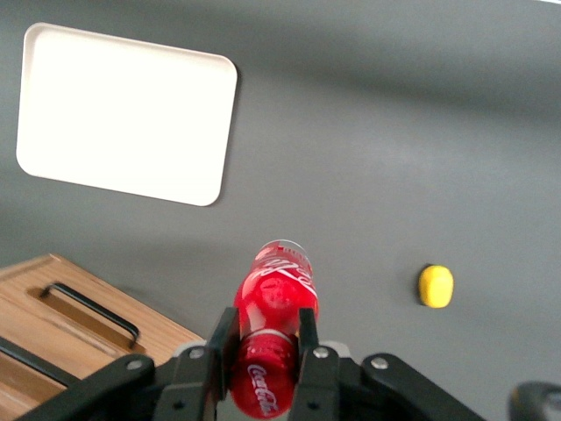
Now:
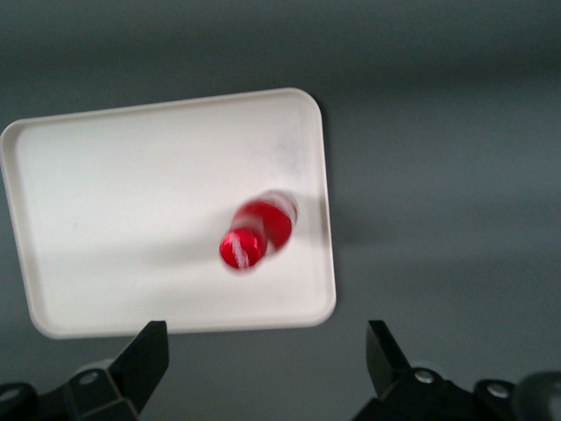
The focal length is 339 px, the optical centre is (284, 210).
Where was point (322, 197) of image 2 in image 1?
[226, 129]
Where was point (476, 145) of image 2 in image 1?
[323, 122]
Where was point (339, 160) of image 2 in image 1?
[242, 109]
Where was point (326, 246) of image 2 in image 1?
[221, 160]
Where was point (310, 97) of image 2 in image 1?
[233, 66]
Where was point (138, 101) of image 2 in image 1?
[128, 36]
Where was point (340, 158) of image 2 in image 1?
[242, 108]
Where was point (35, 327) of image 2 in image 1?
[16, 165]
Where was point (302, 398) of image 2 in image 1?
[183, 255]
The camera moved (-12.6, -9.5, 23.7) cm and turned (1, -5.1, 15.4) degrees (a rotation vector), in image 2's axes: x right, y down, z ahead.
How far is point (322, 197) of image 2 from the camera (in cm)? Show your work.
In image 1: (226, 129)
Lens distortion: small
Corrected for the turn = (226, 129) rotated by (-1, 5.1, -15.4) degrees = (238, 150)
Disparity in x = 238 − 322 = -84 px
Pixels from centre = 238 − 284 = -46 px
Depth = (focal length × move right − pixels from centre × move ahead) ÷ disparity = (339 × (-12.6) − (-46) × 23.7) ÷ (-84) = (-4271.4 − (-1090.2)) ÷ (-84) = -3181.2 ÷ (-84) = 37.9 cm
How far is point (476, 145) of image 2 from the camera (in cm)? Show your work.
In image 1: (323, 122)
Lens distortion: small
Corrected for the turn = (323, 122) rotated by (-1, 5.1, -15.4) degrees = (329, 116)
Disparity in x = 329 − 476 = -147 px
Pixels from centre = 329 − 284 = 45 px
Depth = (focal length × move right − pixels from centre × move ahead) ÷ disparity = (339 × (-12.6) − 45 × 23.7) ÷ (-147) = (-4271.4 − 1066.5) ÷ (-147) = -5337.9 ÷ (-147) = 36.3 cm
